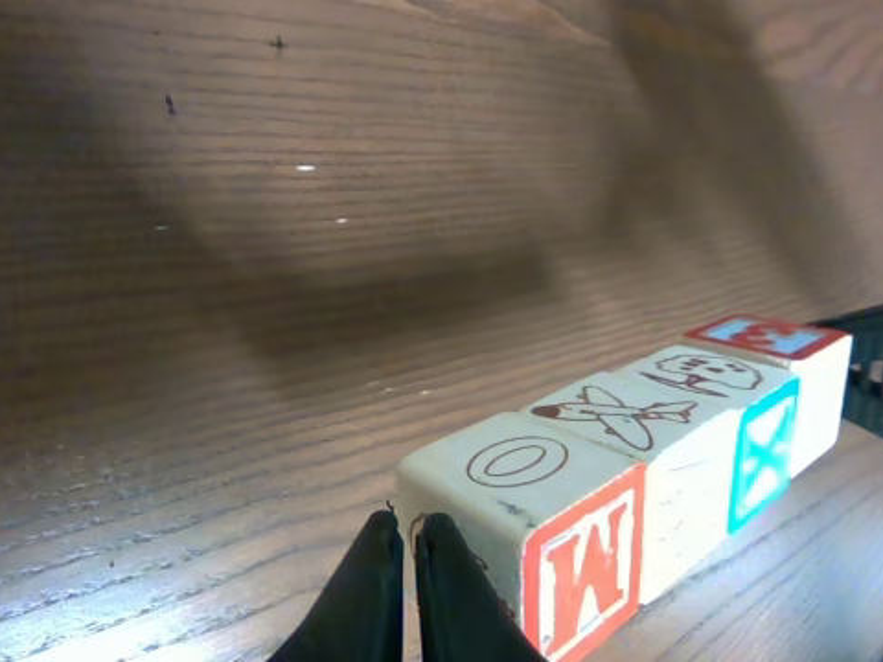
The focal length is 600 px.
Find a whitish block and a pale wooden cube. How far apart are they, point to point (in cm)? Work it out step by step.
Whitish block: at (541, 495), depth ≈ 9.3 cm
Pale wooden cube: at (655, 423), depth ≈ 11.3 cm
Gap in the image plane ≈ 2.7 cm
Depth gap = 11.3 − 9.3 = 2.0 cm
Straight-line distance = √(gap in the image plane² + depth gap²) = √(2.7² + 2.0²) = 3.4 cm
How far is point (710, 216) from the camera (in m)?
0.302
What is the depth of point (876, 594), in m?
0.391
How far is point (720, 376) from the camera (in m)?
0.133
